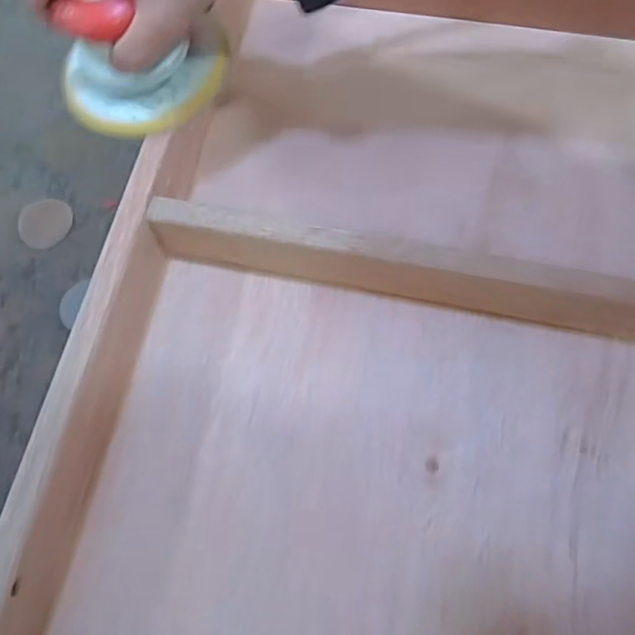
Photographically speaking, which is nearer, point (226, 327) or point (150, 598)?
point (150, 598)

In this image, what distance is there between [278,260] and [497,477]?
19.0 cm

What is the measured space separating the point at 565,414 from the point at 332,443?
5.79 inches

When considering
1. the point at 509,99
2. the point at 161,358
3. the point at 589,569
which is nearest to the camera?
the point at 589,569

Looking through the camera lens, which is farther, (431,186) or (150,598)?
(431,186)

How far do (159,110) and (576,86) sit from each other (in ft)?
1.045

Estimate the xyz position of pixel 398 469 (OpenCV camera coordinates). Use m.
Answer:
(0.049, 0.089, 0.384)

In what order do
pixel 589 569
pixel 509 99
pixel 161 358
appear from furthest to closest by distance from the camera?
pixel 509 99, pixel 161 358, pixel 589 569

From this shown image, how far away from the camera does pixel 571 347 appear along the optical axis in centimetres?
40.2

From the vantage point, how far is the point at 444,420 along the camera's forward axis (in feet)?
1.271

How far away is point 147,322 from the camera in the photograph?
0.417 m

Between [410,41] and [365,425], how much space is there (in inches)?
12.21

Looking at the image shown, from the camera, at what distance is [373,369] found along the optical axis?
399mm

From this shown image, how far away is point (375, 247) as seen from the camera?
0.362 meters

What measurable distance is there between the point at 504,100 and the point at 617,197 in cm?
11.2

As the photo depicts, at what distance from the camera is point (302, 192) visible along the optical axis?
43.4 centimetres

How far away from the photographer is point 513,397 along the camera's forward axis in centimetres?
39.4

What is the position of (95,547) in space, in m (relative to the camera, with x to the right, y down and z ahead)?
(-0.128, 0.130, 0.365)

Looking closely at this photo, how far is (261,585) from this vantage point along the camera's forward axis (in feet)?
1.204

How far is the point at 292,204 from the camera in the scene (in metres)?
0.429

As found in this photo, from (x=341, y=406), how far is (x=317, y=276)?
8.7 cm

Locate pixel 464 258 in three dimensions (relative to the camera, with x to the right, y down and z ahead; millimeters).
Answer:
(88, -37, 359)

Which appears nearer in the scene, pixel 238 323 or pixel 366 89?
pixel 238 323
